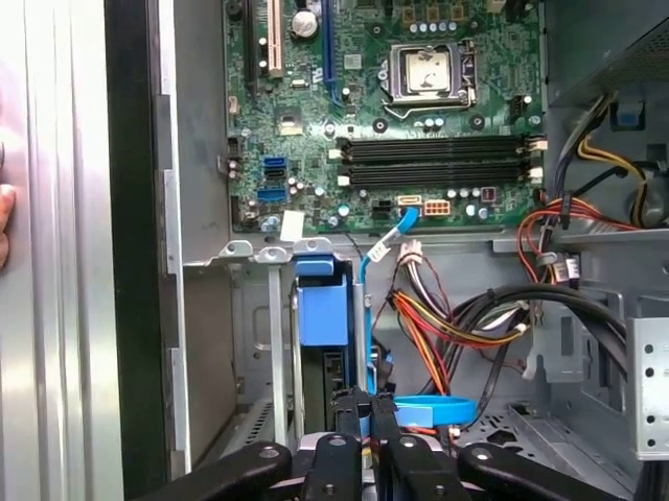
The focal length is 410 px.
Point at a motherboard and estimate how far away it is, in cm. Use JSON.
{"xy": [374, 109], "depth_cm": 32.7}
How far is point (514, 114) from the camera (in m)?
0.317
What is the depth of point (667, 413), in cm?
17.6
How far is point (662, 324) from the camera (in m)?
0.175
